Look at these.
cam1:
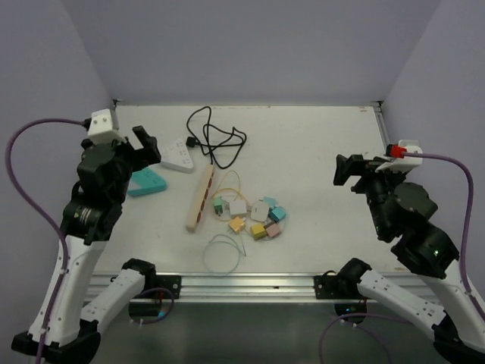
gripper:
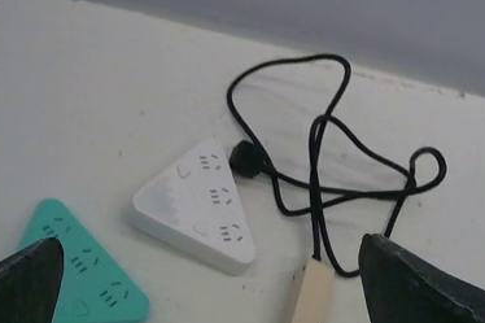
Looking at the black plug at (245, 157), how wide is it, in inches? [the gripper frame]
1.5

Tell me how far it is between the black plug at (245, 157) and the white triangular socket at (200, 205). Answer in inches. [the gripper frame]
3.3

